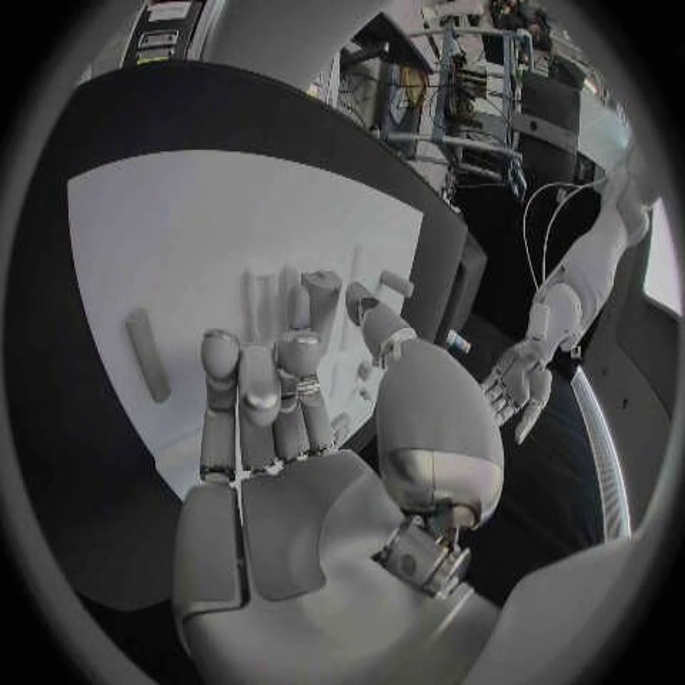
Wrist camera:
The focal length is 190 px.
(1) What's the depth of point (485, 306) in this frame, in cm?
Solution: 248.0cm
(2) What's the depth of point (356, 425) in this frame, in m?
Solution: 0.411m
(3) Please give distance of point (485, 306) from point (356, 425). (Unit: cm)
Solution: 316.3cm
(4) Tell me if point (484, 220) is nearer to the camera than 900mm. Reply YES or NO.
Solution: NO
